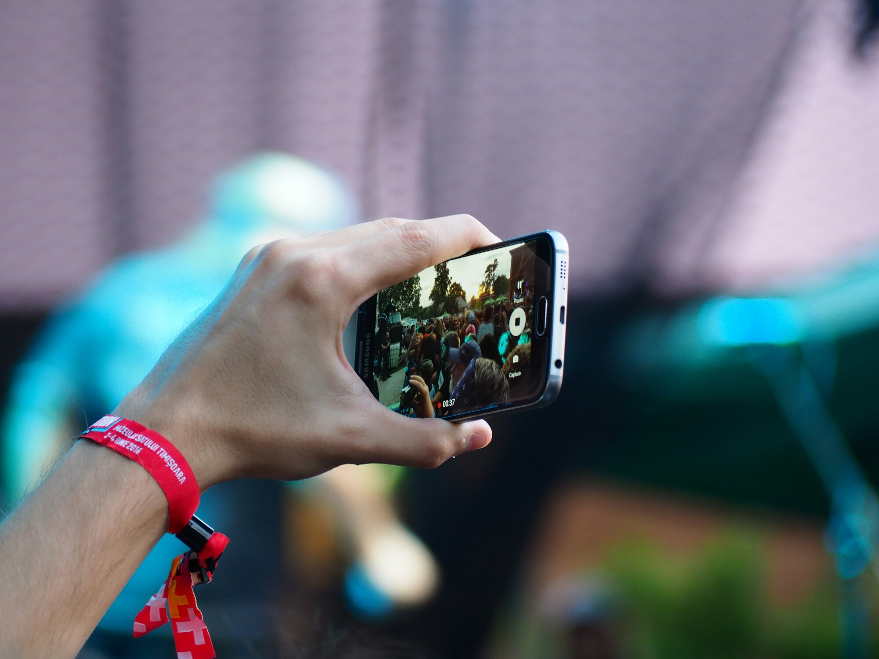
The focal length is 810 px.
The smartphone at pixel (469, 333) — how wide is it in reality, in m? roughly 0.070 m
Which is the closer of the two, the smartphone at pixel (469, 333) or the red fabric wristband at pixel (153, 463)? The red fabric wristband is the nearer one.
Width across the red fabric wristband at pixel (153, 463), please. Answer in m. Somewhere near 0.013 m.
